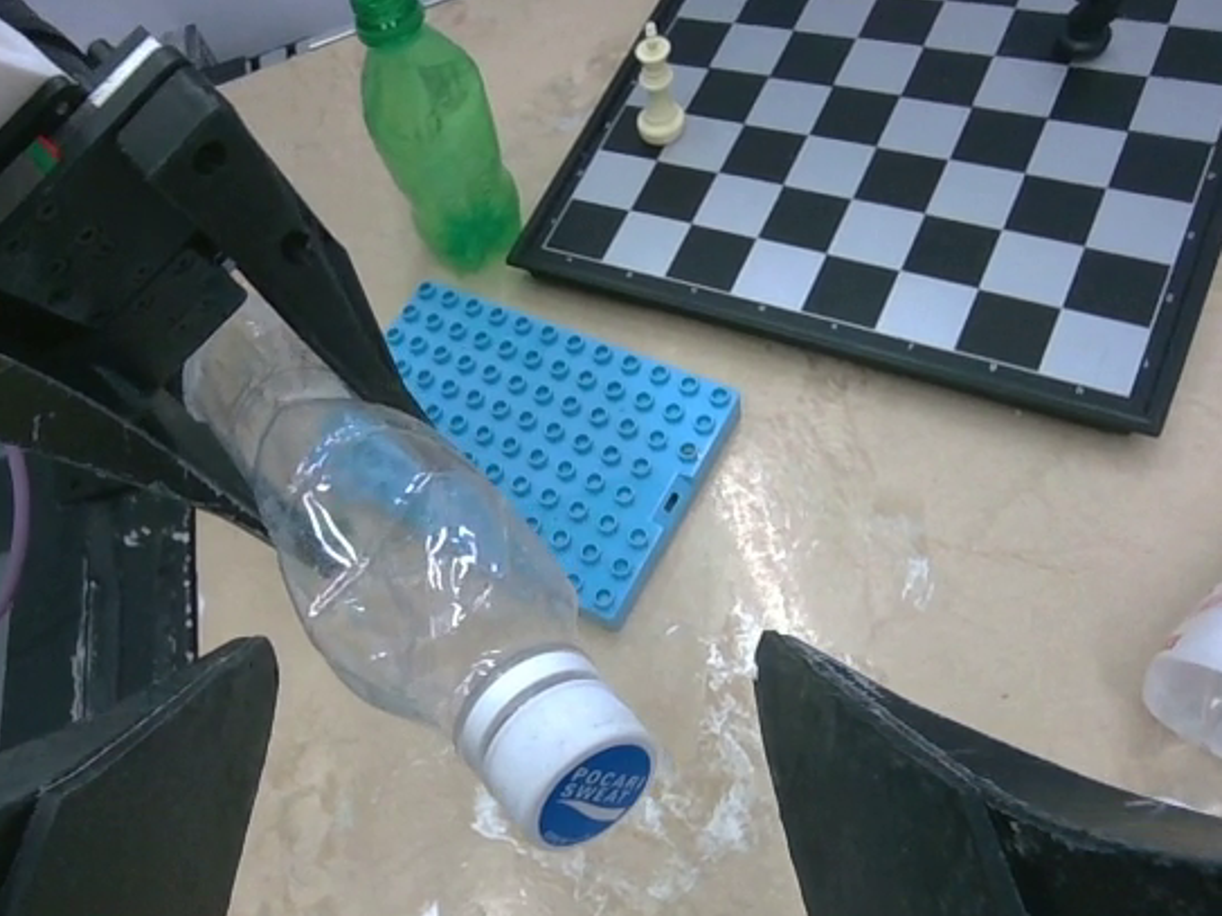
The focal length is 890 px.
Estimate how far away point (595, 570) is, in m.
0.397
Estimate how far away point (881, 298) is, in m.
0.411
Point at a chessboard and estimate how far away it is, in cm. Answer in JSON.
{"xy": [894, 187], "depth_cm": 43.3}
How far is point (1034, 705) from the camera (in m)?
0.349
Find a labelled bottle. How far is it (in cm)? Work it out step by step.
Position in the image: (435, 604)
Edges: (329, 663), (499, 493)
Size in pixels = √((499 - 329)² + (663 - 493)²) = 240 px
Actual size ≈ 5.2 cm
Depth = focal length × actual size / size in pixels = 890 × 5.2 / 240 = 19.3 cm
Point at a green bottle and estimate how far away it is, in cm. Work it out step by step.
Position in the image: (424, 95)
Edges: (375, 145), (488, 109)
Size in pixels = √((488 - 375)² + (145 - 109)²) = 119 px
Actual size ≈ 5.8 cm
Depth = focal length × actual size / size in pixels = 890 × 5.8 / 119 = 43.4 cm
